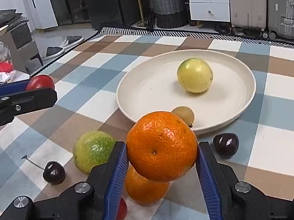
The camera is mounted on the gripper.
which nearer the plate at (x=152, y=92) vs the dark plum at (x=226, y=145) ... The dark plum.
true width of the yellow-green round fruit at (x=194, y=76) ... 5 cm.
